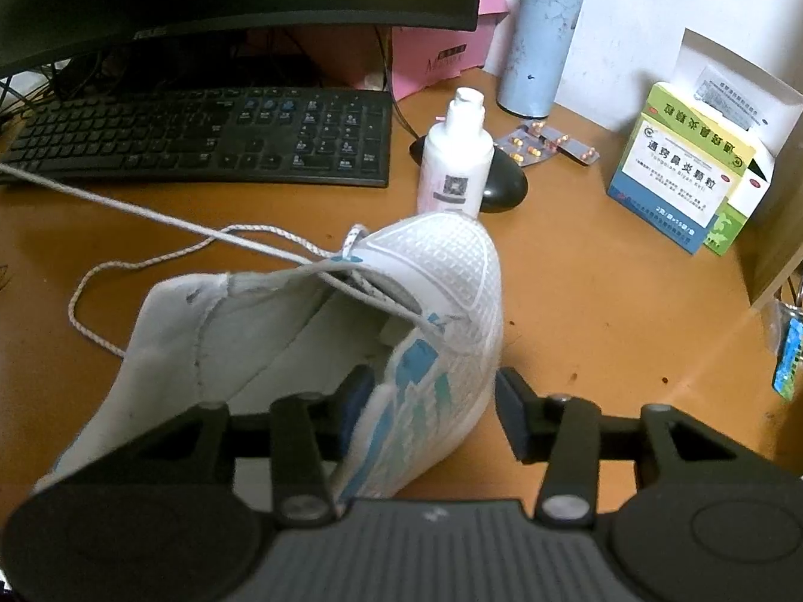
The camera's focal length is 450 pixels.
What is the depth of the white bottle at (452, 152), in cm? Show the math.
Real size ≈ 4.5 cm
Endpoints: (423, 147), (493, 159)
Size in pixels = √((493 − 423)² + (159 − 147)²) = 71 px
Depth = focal length × real size / size in pixels = 450 × 4.5 / 71 = 28.5 cm
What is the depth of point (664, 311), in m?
0.306
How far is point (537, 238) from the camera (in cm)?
33.9
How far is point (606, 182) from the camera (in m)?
0.409
